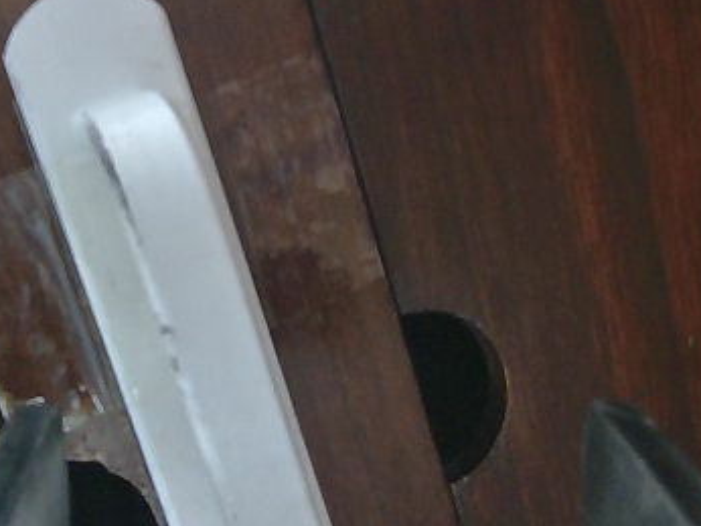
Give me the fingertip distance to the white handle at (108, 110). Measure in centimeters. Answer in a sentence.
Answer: Right now, the white handle at (108, 110) is 6.1 centimeters from the gripper tips.
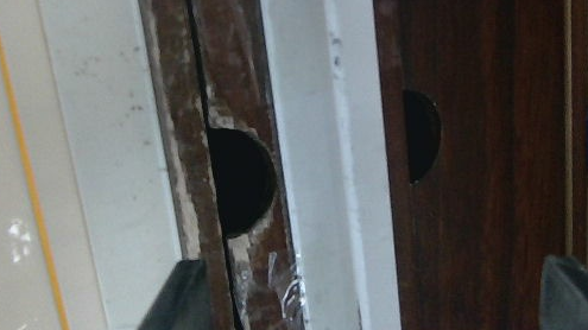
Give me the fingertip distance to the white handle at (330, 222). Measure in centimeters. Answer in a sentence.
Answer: Right now, the white handle at (330, 222) is 4.2 centimeters from the gripper tips.
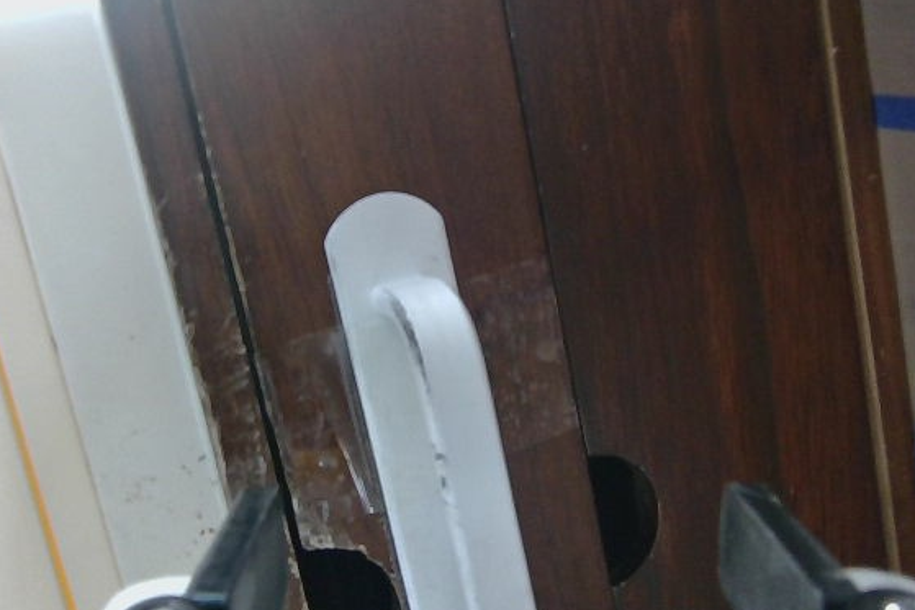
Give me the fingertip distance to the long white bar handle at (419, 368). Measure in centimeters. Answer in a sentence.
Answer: Right now, the long white bar handle at (419, 368) is 3.1 centimeters from the gripper tips.
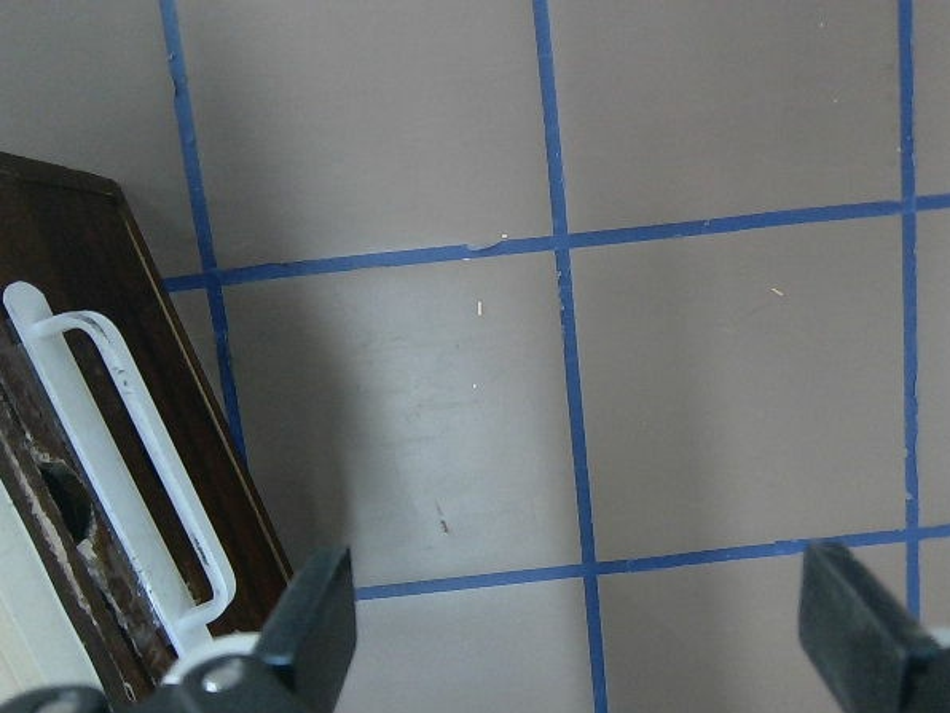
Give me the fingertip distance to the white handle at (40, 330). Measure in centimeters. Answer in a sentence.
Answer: Right now, the white handle at (40, 330) is 29.8 centimeters from the gripper tips.
